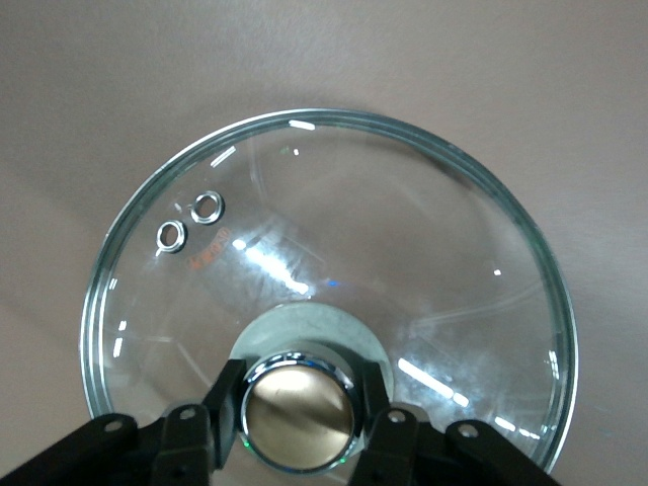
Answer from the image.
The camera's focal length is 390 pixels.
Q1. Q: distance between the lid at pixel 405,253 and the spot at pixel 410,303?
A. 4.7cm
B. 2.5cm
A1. B

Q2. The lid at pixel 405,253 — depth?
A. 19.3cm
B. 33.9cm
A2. A

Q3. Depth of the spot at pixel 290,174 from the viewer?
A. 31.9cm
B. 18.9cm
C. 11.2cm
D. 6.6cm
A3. B

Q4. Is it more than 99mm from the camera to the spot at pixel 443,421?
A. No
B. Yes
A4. B

